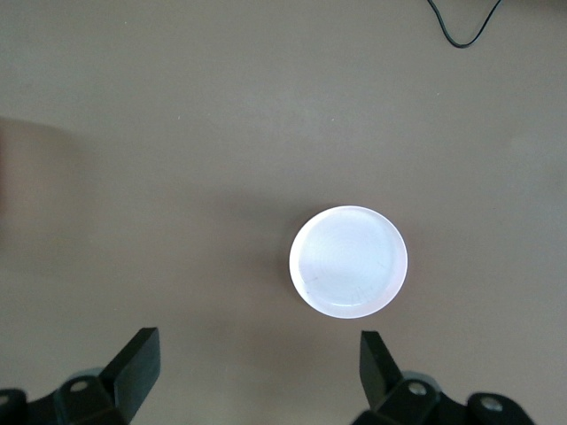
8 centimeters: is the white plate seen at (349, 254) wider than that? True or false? True
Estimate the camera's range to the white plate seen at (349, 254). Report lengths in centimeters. About 55.4 centimeters
